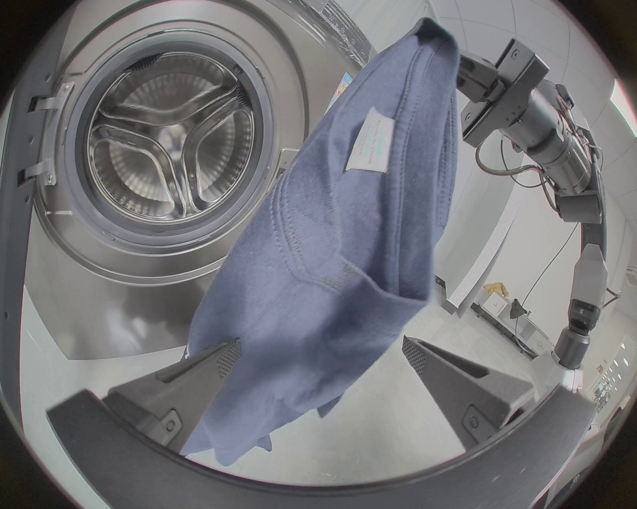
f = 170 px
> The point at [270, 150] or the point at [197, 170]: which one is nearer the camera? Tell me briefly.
The point at [270, 150], it seems.
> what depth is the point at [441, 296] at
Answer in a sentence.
It's about 66.7 inches away.
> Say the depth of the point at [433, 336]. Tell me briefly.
Depth: 35.7 inches.
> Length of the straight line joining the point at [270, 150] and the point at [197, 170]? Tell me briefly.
About 12.6 inches, straight-line.
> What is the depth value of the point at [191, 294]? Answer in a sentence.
The depth is 11.6 inches.
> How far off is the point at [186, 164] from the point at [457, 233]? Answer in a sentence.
They're about 109.5 inches apart.
